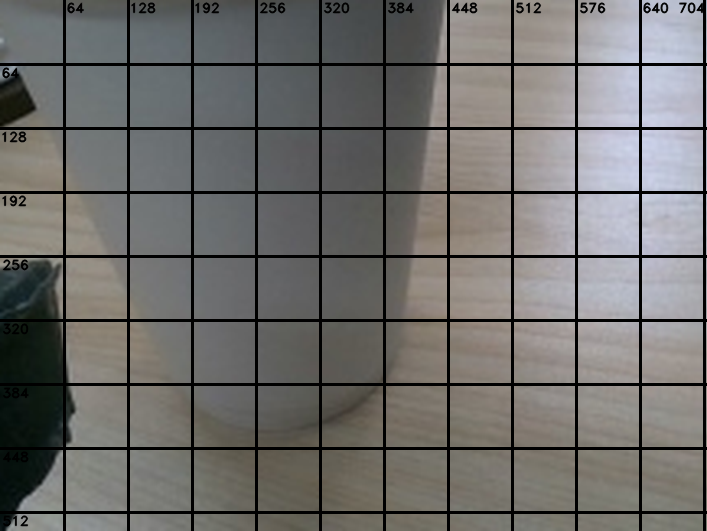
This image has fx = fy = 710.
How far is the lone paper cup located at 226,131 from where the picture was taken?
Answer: Estimated at 111 mm.
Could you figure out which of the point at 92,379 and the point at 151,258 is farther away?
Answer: It's the point at 92,379.
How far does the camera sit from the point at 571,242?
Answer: The point at 571,242 sits about 215 mm away.
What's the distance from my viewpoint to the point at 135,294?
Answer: It's about 153 mm away.
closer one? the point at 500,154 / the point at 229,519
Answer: That's the point at 229,519.
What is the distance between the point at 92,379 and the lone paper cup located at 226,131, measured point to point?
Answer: I get 99 mm.
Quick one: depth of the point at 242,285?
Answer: Looks like 135 mm.
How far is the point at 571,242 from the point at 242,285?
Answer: ~119 mm
